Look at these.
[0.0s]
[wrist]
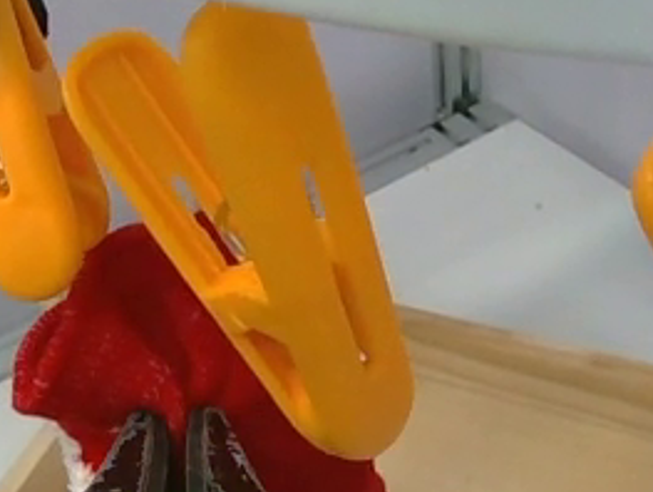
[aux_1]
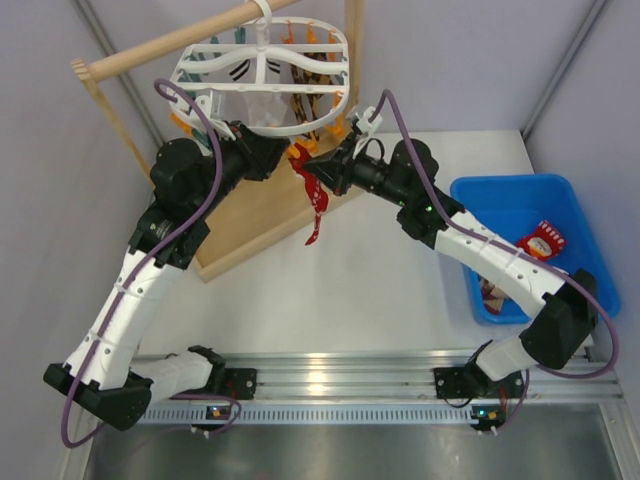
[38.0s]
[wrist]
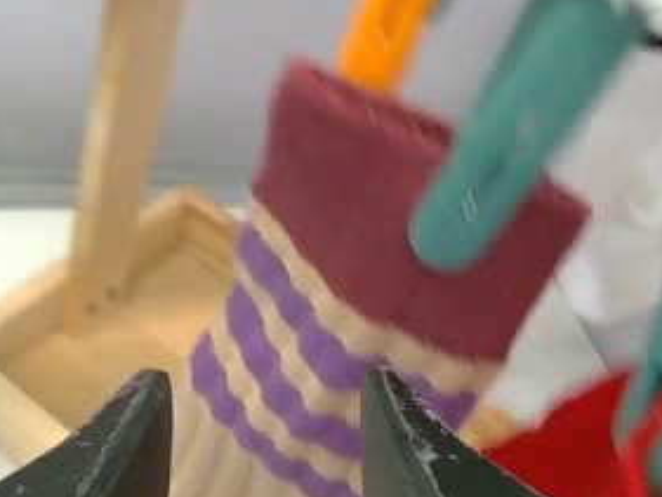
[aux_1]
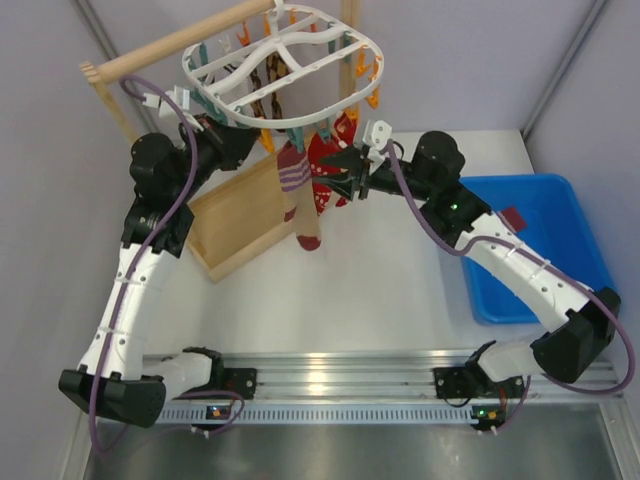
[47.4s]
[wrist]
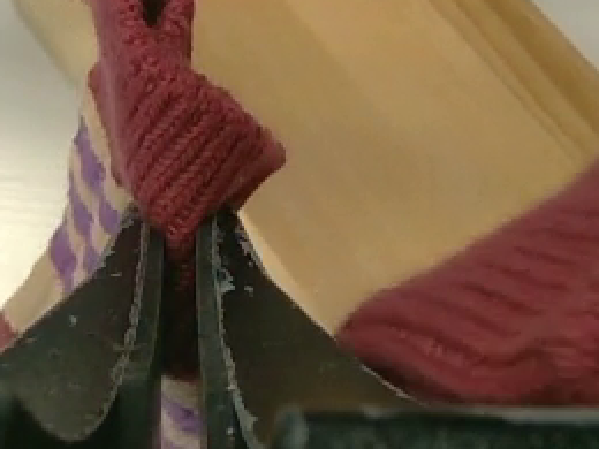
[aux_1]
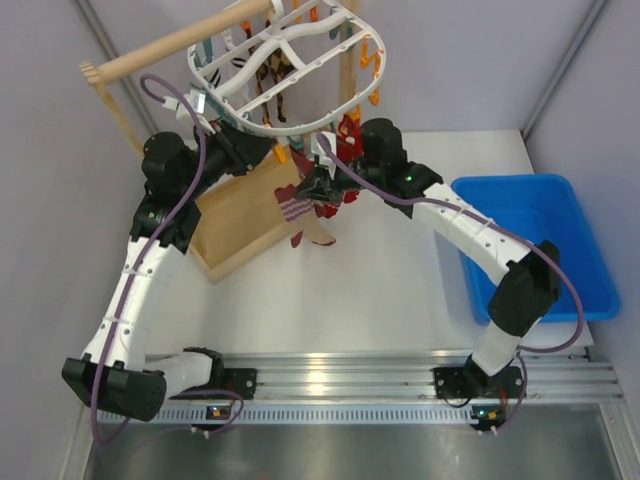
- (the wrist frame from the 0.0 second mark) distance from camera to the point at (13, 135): 115 mm.
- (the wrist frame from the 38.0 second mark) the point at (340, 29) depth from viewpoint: 803 mm.
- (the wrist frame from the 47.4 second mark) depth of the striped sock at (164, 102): 123 mm.
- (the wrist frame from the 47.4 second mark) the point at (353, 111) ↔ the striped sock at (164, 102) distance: 397 mm.
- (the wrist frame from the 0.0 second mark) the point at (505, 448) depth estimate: 590 mm.
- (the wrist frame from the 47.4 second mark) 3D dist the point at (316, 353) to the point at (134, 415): 23 mm.
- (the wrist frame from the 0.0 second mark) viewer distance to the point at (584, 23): 72 mm.
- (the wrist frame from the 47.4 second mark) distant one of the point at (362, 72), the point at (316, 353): The point at (362, 72).
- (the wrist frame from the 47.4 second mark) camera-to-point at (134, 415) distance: 74 mm.
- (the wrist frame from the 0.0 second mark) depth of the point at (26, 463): 550 mm.
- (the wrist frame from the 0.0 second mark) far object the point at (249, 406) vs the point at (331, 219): The point at (249, 406).
